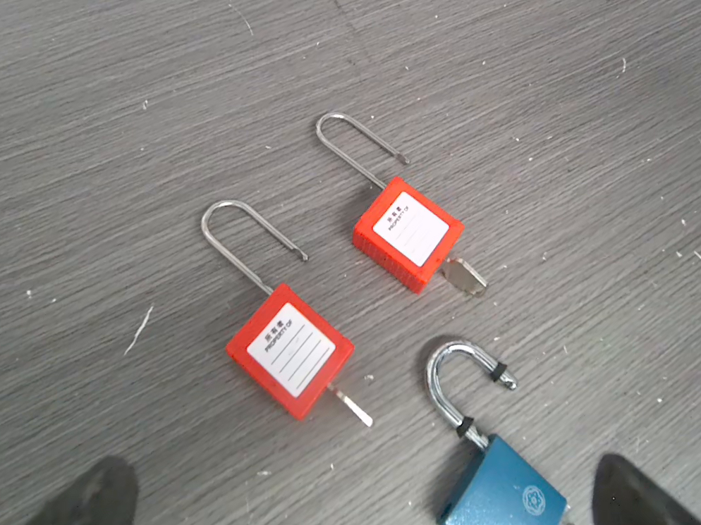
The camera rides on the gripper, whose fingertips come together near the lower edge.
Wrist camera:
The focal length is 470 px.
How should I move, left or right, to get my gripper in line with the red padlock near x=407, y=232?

right

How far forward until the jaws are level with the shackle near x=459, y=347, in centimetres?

12.2

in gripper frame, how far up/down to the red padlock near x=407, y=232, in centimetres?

down 2.8

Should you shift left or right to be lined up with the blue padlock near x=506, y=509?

right

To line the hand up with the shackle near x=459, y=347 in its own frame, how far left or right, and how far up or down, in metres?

right 0.053 and down 0.074

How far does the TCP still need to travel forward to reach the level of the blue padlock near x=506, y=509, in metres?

0.066

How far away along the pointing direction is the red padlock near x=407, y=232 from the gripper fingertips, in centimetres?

15.1

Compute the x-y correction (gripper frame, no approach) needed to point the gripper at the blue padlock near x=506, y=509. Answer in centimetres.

right 6.5 and down 10.7

